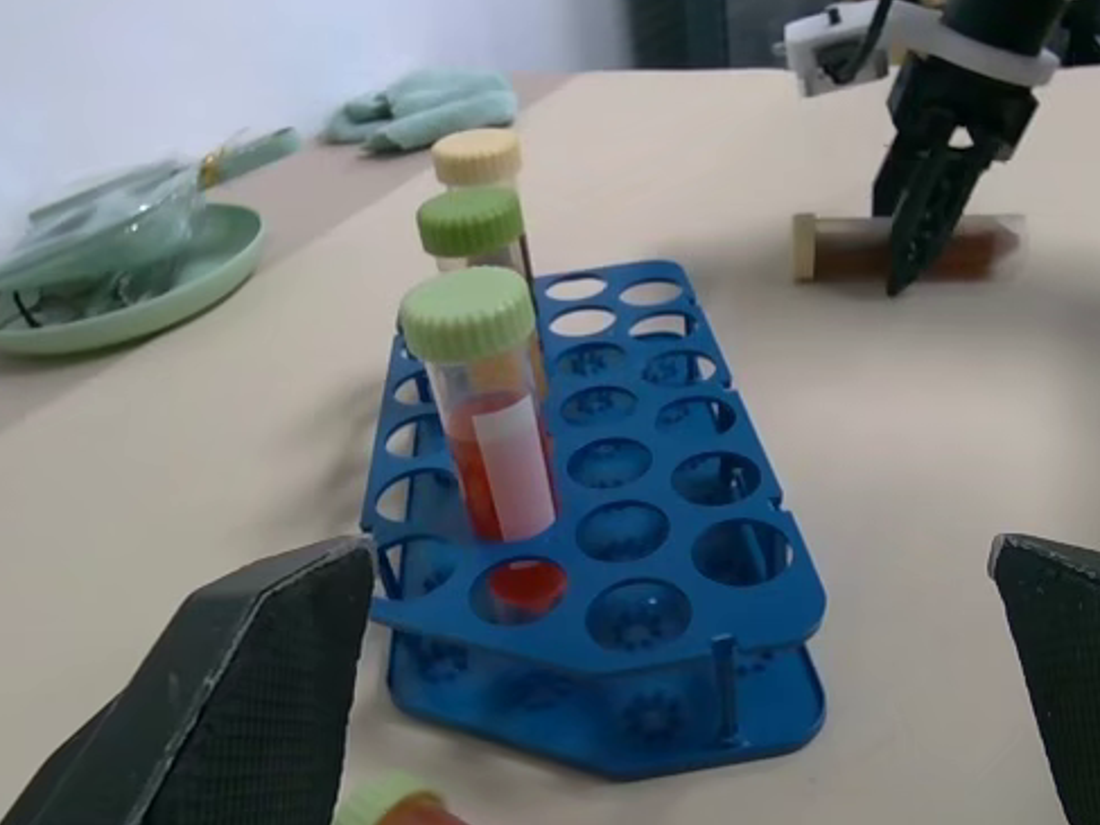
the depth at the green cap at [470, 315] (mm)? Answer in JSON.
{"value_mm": 217}
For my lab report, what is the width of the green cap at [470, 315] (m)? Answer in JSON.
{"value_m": 0.033}
